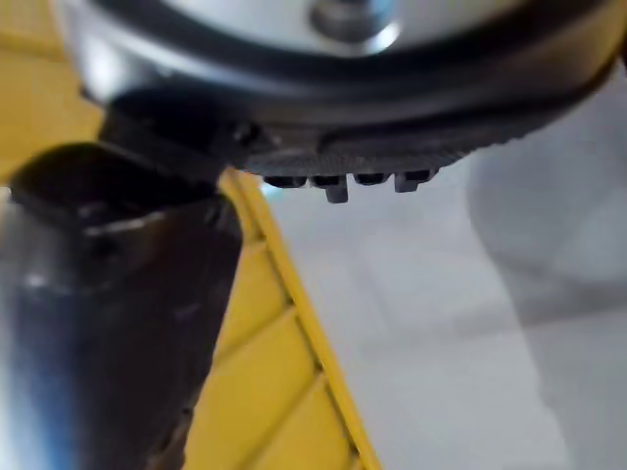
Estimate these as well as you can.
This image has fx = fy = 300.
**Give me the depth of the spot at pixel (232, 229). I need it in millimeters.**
66 mm

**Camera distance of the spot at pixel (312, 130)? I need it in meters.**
0.057 m

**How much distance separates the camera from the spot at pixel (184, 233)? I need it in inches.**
2.1 in

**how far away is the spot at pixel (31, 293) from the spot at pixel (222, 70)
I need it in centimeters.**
4.6 cm

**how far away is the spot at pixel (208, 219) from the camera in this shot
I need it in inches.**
2.3 in

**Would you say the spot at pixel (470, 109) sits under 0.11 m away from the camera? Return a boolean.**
true

